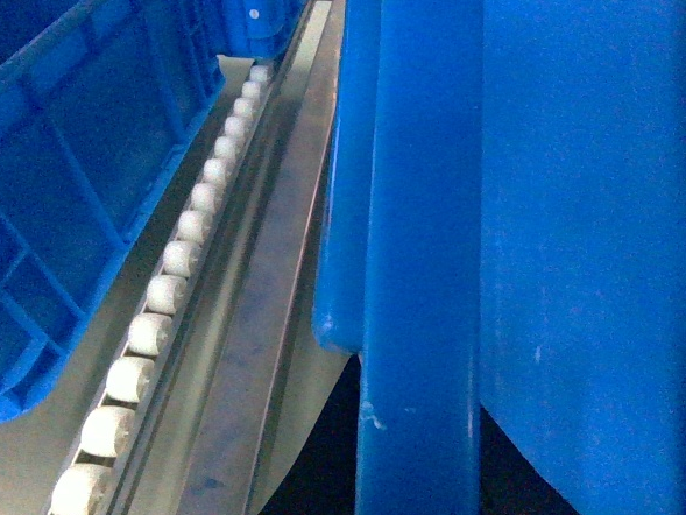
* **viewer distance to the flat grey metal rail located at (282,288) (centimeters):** 32.1
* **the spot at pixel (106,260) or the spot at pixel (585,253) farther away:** spot at pixel (106,260)
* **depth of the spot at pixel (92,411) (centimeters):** 30.3
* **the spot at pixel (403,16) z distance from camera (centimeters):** 6.9
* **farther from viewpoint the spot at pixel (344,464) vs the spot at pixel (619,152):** spot at pixel (619,152)
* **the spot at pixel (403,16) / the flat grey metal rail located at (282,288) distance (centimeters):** 26.4
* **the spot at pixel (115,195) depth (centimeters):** 35.5
